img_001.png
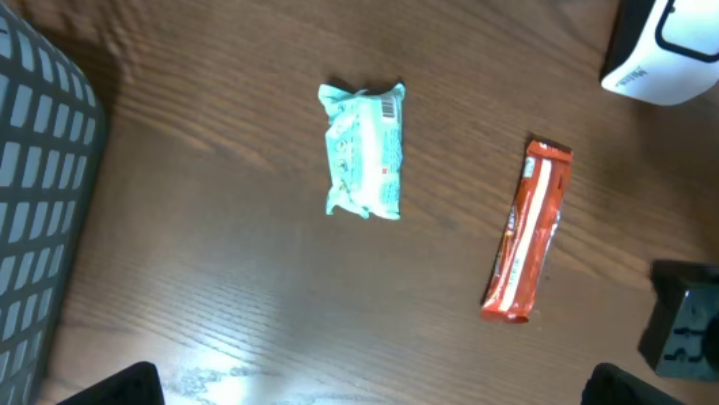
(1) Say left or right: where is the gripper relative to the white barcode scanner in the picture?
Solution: left
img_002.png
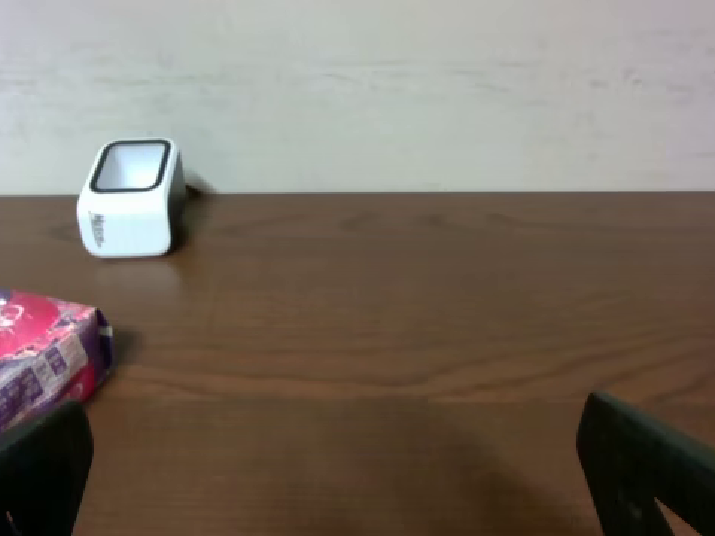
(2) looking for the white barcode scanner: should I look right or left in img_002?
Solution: left
